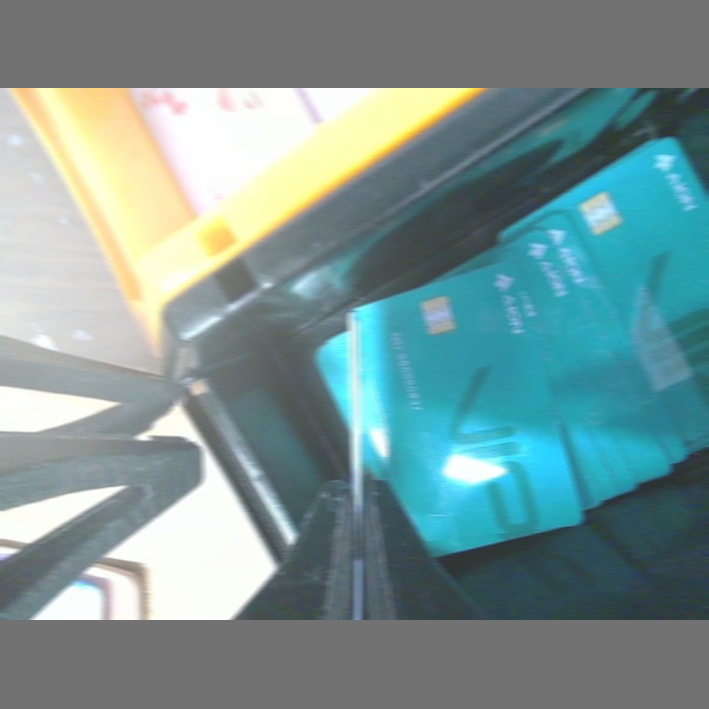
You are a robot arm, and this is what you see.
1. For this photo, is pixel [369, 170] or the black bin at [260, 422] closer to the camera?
Pixel [369, 170].
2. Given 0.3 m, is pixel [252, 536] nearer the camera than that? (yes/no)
Yes.
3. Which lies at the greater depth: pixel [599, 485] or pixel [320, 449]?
Pixel [320, 449].
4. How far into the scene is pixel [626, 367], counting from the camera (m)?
Approximately 0.132 m.
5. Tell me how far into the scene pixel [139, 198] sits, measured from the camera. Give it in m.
Approximately 0.134 m.
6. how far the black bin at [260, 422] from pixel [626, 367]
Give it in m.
Approximately 0.114 m.
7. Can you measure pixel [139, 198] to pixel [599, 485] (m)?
Approximately 0.170 m.
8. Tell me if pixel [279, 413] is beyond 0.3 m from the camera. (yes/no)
No.
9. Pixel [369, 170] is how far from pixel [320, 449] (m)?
Approximately 0.107 m.
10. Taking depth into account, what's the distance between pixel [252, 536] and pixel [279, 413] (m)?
Approximately 0.064 m.
